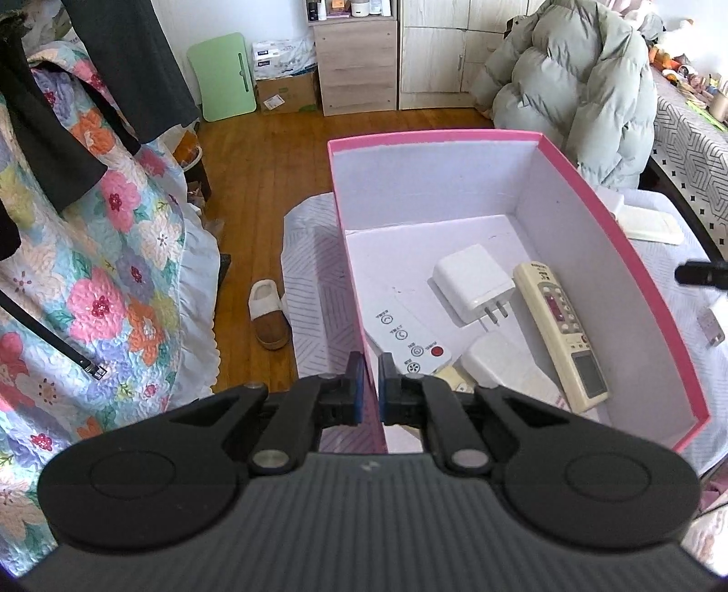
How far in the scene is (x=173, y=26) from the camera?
1.39 m

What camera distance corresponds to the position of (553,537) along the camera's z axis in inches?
1.37

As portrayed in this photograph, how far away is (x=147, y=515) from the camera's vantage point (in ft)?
0.12

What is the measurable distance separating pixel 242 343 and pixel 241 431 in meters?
1.08

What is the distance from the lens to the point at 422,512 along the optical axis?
0.149 ft

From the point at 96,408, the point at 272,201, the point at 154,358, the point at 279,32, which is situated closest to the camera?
the point at 96,408

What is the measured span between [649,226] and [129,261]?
3.499 ft

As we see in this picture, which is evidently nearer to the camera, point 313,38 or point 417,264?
point 417,264

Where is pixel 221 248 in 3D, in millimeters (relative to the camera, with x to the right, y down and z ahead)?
(-599, -137, 1306)

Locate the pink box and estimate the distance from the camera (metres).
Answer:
(633, 258), 0.192 metres

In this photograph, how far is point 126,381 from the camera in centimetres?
61.8

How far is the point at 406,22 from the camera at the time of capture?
1422mm

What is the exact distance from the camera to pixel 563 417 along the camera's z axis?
0.07 meters

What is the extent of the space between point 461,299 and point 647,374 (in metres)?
0.17

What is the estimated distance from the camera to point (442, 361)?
0.787 ft

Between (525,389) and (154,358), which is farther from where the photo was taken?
(154,358)

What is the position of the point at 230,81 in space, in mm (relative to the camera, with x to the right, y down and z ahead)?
(-892, -1310, 1817)

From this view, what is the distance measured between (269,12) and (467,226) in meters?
2.04
